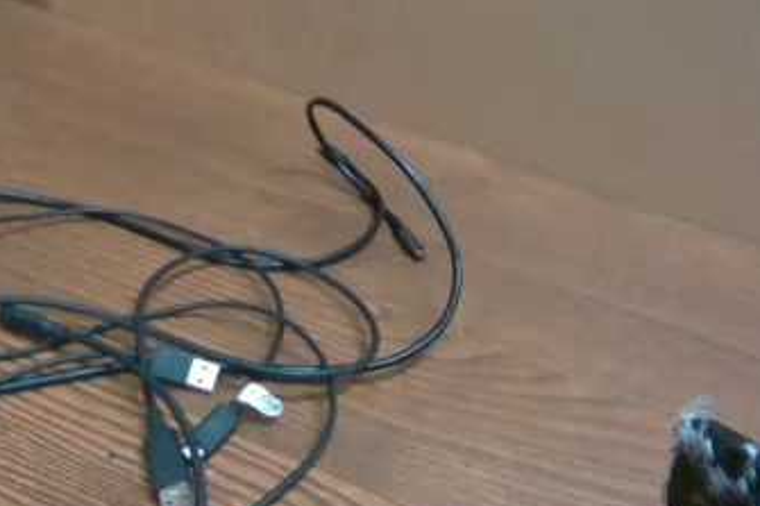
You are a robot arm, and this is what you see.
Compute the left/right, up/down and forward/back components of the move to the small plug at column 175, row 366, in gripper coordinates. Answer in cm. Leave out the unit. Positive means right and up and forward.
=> (-6.5, -14.6, 19.1)
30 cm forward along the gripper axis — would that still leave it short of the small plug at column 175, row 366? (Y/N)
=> N
